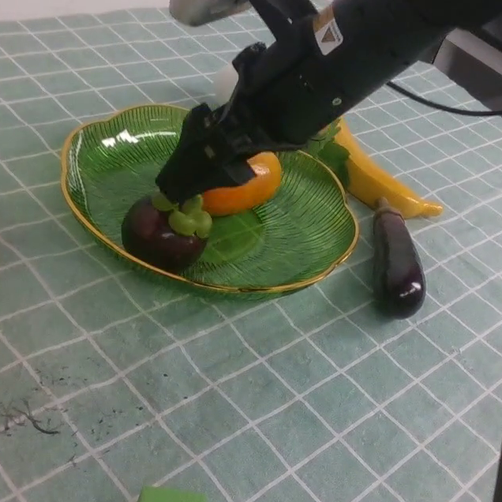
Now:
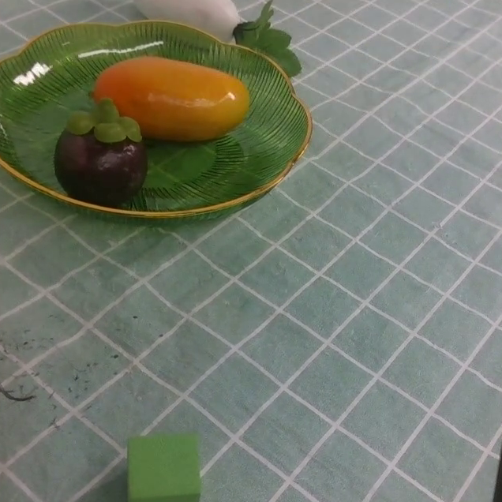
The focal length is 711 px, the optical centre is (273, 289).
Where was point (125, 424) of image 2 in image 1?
[138, 474]
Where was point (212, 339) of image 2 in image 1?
[232, 411]
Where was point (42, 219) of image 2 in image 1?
[98, 269]
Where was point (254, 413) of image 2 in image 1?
[259, 490]
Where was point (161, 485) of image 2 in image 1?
out of view
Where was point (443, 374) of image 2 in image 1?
[444, 492]
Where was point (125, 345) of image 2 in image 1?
[151, 399]
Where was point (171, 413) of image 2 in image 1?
[182, 472]
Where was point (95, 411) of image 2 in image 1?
[112, 456]
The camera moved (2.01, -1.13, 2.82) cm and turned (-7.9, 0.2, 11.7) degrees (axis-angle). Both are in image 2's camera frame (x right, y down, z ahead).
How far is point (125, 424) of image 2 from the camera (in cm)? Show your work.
Match in image 1: (138, 474)
Lens distortion: small
Without the rotation = (138, 474) rotated by (7.9, -0.2, -11.7) degrees = (169, 396)
Shift in x = 169 - 125 = 44 px
Pixels from centre = 169 - 273 = -104 px
Depth = (focal length * move right - pixels from centre * move ahead) / shift = (711 * 2.01 - (-104) * 2.82) / 44 = (1429.11 - (-293.28)) / 44 = 1722.39 / 44 = 39.1 cm
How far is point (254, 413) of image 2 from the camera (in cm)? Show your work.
Match in image 1: (259, 490)
Lens distortion: small
Without the rotation = (259, 490) rotated by (7.9, -0.2, -11.7) degrees = (287, 387)
Shift in x = 287 - 254 = 33 px
Pixels from centre = 287 - 273 = 14 px
Depth = (focal length * move right - pixels from centre * move ahead) / shift = (711 * 2.01 - 14 * 2.82) / 33 = (1429.11 - 39.48) / 33 = 1389.63 / 33 = 42.1 cm
